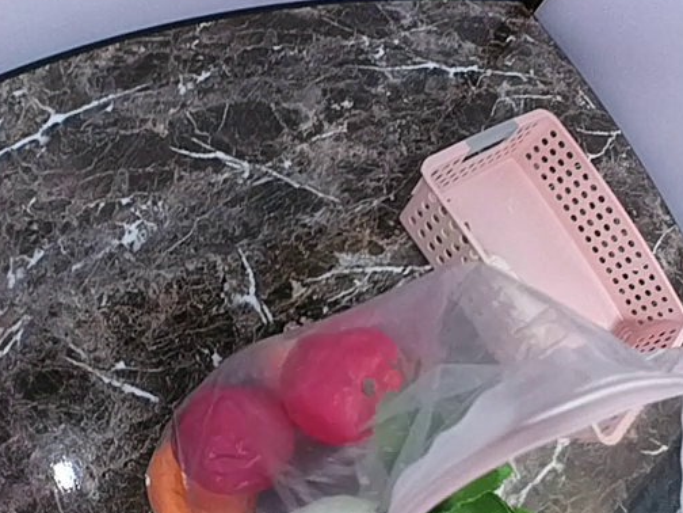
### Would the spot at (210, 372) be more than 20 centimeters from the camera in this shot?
yes

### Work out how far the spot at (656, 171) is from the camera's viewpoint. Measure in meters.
0.664 meters from the camera.

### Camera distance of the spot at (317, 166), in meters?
Roughly 0.450 meters from the viewpoint.

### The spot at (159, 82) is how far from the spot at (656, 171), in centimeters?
It comes to 76.3 centimeters.

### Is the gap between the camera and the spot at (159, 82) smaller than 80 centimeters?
yes

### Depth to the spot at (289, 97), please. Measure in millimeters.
About 475 millimeters from the camera.

